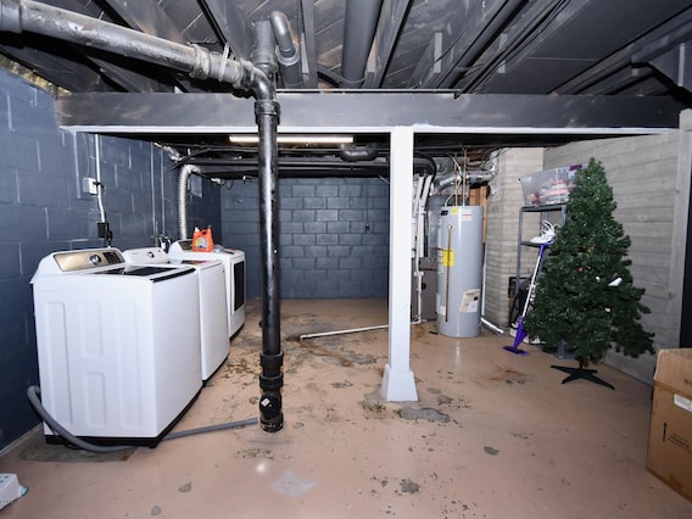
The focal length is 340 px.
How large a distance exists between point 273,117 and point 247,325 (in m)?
3.27

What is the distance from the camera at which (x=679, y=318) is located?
292 centimetres

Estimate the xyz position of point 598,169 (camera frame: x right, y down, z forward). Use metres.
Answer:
(2.16, -0.77, 2.99)

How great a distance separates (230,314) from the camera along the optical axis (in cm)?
381

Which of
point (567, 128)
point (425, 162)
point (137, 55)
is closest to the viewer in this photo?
point (137, 55)

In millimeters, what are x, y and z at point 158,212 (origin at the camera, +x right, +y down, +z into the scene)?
(-2054, -512, 3582)

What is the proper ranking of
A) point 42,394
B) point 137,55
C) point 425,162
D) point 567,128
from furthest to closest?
point 425,162, point 567,128, point 42,394, point 137,55

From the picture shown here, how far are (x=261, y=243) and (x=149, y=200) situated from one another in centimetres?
201

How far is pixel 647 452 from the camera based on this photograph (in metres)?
2.04

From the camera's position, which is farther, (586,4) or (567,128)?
(567,128)

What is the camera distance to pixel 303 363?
11.0 feet

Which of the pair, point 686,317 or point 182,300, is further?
point 686,317

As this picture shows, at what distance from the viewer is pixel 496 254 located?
4.60 meters

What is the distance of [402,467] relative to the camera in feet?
6.37

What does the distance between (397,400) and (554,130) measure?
2404mm

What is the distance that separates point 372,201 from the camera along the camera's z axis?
20.9ft

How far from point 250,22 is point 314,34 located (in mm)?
383

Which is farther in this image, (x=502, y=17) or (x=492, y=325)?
(x=492, y=325)

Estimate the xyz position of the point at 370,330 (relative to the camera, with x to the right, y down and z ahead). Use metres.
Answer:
(0.32, 0.95, 4.50)

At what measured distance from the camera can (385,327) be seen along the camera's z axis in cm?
458

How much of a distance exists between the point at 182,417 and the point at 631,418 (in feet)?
10.5

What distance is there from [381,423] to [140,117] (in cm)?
277

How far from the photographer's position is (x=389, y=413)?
2.48 meters
